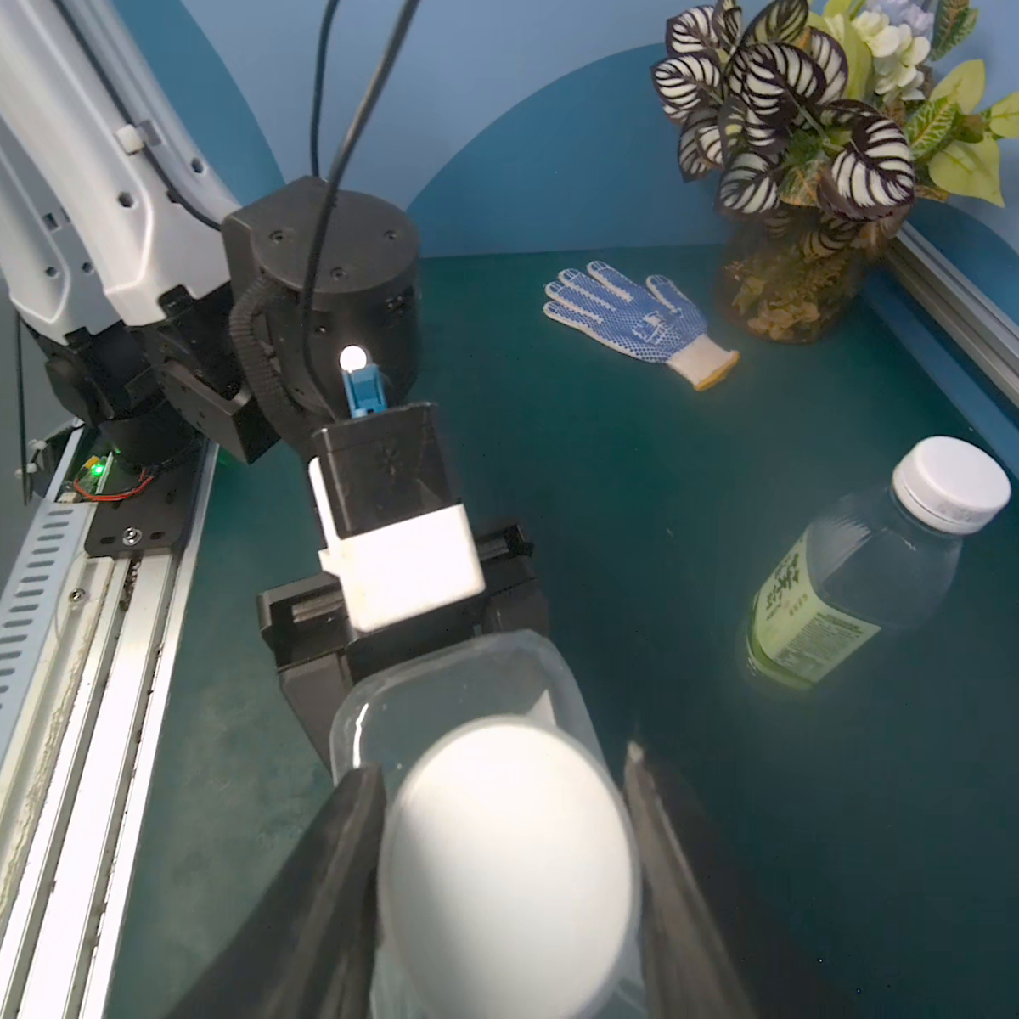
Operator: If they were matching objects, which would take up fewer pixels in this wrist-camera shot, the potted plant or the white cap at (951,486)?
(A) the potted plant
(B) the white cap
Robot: A
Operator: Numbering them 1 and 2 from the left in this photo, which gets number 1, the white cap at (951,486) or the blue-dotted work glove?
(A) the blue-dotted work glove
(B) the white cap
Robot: A
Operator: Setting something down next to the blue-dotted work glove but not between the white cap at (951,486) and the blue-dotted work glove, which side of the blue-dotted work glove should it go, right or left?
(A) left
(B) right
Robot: A
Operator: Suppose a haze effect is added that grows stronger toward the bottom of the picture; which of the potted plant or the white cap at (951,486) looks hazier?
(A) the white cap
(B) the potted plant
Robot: A
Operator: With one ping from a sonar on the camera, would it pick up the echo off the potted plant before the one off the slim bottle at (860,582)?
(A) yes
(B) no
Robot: B
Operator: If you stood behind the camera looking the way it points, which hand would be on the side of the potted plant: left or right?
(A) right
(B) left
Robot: A
